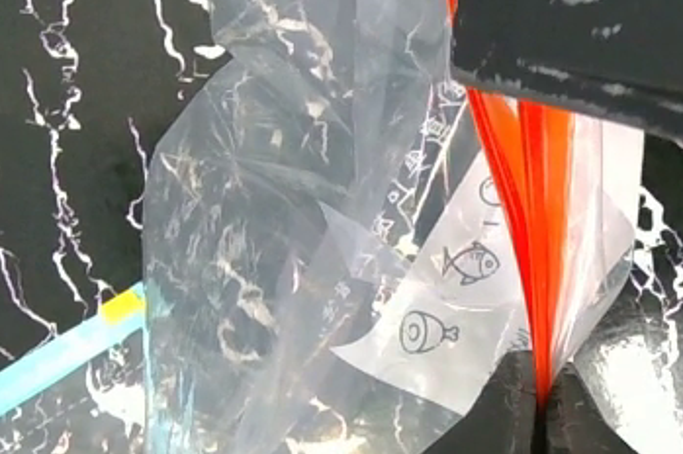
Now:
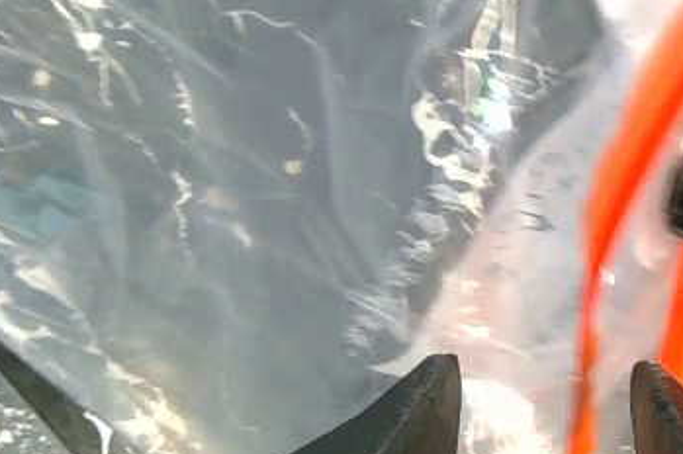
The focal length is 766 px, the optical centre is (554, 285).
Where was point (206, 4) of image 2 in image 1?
[413, 76]
